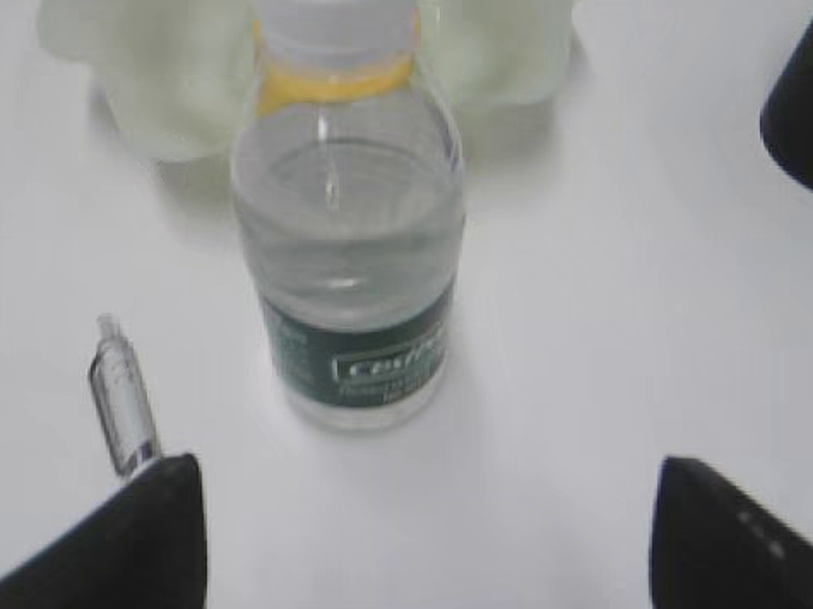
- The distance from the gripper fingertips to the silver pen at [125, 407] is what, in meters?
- Around 0.180m, I'd say.
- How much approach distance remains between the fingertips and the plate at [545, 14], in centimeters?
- About 26.0cm, forward only.
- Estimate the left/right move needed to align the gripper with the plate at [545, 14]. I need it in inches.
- From here, 2.0in to the right.
